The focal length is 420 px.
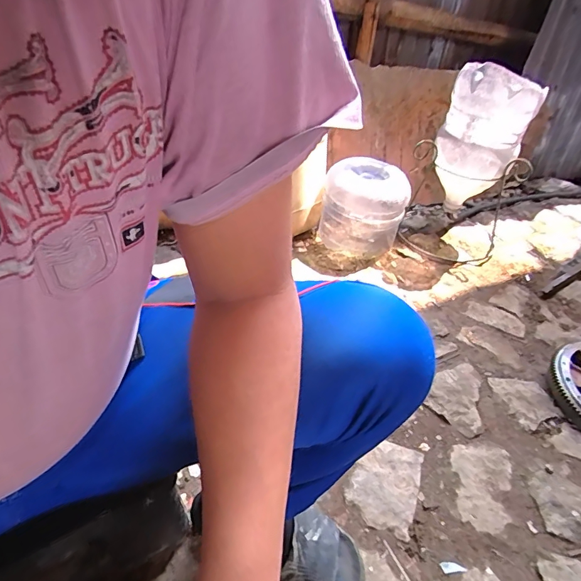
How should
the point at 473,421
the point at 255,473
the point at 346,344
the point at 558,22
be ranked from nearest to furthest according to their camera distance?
the point at 255,473, the point at 346,344, the point at 473,421, the point at 558,22

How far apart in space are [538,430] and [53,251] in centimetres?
102.0

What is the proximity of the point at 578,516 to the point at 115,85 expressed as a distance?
97.7cm

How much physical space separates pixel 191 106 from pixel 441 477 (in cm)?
84.7

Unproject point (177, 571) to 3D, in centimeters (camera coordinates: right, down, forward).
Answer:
(-17.6, 44.0, 65.6)

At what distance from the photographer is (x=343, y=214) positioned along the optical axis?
1.299 metres

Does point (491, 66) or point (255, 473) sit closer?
point (255, 473)

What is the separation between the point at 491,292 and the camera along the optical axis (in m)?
1.261

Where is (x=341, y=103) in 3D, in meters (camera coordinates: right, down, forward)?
(0.031, -0.116, 0.261)

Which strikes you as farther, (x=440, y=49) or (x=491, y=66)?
(x=440, y=49)

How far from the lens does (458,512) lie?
77.9 centimetres

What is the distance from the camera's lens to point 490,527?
75.8 cm

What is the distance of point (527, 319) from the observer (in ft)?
3.976

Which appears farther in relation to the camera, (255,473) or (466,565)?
(466,565)

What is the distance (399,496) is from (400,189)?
81.5cm

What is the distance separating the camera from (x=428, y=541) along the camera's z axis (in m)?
0.734

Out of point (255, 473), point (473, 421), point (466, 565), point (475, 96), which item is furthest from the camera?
point (475, 96)

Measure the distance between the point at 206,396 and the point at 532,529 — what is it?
2.447 feet

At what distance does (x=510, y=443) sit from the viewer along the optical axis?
2.972 ft

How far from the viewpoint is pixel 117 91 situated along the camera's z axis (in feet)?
0.580

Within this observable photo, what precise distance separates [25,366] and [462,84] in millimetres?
1197

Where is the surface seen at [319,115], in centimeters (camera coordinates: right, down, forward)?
(1.7, -10.4, 24.9)

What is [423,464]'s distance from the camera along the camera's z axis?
84.4 cm
